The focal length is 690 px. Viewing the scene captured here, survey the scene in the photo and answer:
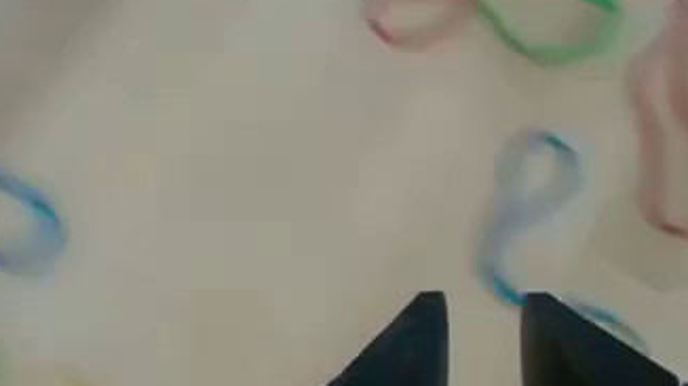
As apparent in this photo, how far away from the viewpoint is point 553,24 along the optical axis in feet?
1.04

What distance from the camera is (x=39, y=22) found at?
32.6cm

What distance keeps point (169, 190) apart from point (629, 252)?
0.667ft

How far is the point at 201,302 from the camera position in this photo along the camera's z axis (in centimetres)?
29.4

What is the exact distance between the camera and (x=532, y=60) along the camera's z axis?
0.31 metres

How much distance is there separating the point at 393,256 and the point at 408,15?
11.3 cm

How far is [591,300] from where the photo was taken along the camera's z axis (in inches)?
11.29

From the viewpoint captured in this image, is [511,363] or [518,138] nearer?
[511,363]

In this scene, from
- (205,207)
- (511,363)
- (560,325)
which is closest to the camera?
(560,325)

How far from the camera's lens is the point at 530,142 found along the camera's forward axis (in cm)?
30.4

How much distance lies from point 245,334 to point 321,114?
10.1cm

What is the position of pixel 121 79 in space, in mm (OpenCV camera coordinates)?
(-100, -51, 318)

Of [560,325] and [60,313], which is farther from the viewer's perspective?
[60,313]

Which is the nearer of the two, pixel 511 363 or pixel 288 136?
pixel 511 363

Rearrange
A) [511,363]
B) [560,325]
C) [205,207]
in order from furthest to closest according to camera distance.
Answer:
[205,207], [511,363], [560,325]

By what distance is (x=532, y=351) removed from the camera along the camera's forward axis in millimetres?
93

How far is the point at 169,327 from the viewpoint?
0.29m

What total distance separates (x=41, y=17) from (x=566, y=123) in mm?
246

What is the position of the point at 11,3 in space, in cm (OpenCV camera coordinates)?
(-15.2, -8.8, 32.8)

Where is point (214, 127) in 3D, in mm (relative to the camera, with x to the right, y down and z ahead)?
(-57, -29, 311)

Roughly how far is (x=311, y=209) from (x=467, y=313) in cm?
8.1

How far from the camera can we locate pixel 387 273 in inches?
11.54

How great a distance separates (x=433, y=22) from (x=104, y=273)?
0.604ft
